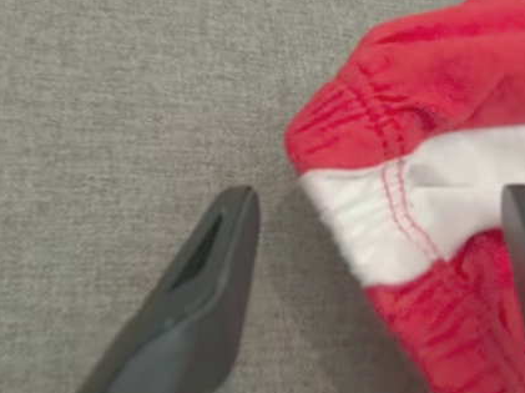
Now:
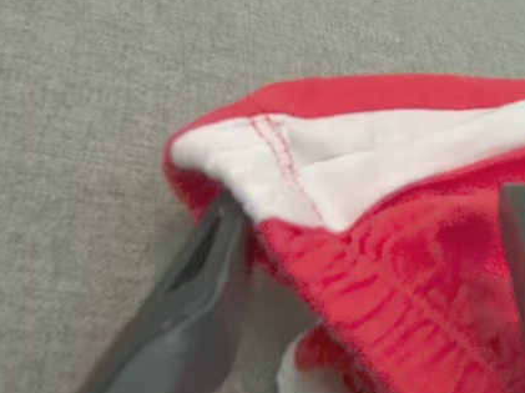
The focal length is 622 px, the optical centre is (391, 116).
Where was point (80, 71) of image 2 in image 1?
out of view
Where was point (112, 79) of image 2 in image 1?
out of view
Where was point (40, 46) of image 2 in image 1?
out of view
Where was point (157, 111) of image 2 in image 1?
out of view
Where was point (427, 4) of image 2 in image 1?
out of view
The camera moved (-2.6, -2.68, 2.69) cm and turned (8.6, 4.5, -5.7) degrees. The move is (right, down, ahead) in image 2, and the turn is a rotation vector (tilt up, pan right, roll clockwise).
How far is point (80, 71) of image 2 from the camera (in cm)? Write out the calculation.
In image 1: out of view, so can't triangulate
Depth ≈ 14.1 cm
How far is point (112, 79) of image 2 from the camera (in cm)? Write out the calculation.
In image 1: out of view, so can't triangulate
Depth ≈ 14.3 cm
